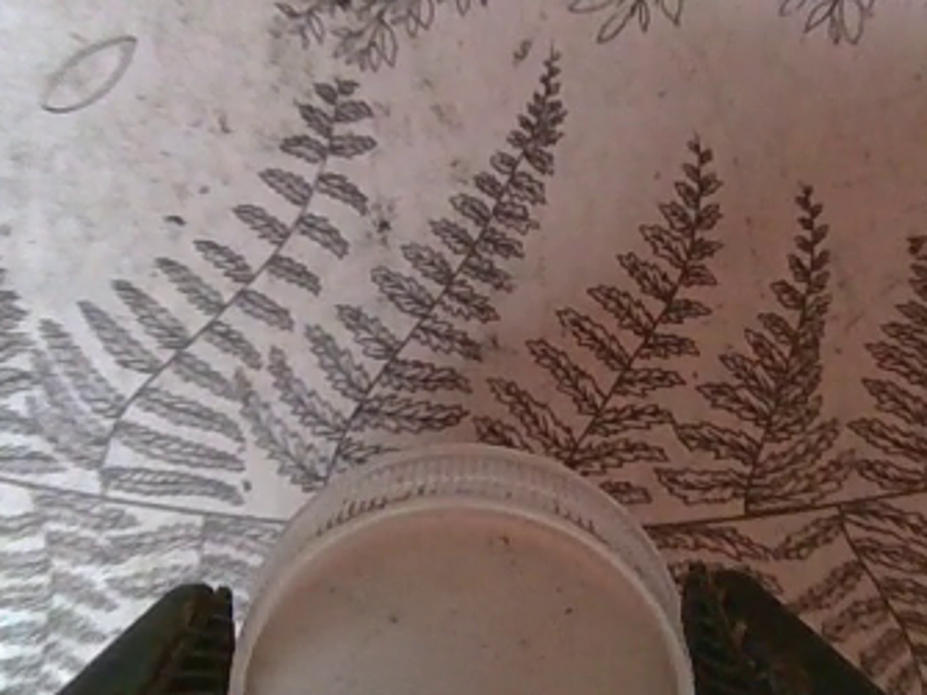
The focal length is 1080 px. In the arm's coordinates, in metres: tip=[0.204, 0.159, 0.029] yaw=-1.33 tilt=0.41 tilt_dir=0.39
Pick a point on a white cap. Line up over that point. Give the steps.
White cap: at (463, 685)
Where the gripper would land: (461, 631)
Gap right in the image ~ 0.001 m
Gap up in the image ~ 0.000 m
Image right, in the arm's axes = (cos(yaw), sin(yaw)) = (cos(-1.33), sin(-1.33)) = (0.238, -0.971)
Image up, in the arm's axes = (-sin(yaw), cos(yaw)) = (0.971, 0.238)
Move = gap right * image right + gap up * image up = 0.001 * (0.238, -0.971) + 0.000 * (0.971, 0.238) = (0.000, -0.001) m
New position = tip + move = (0.204, 0.159) + (0.000, -0.001) = (0.204, 0.158) m
Distance to move = sqrt(0.000**2 + (-0.001)**2) = 0.001 m
Lined up before the move (within 0.02 m)? 0.001 < 0.02, so yes
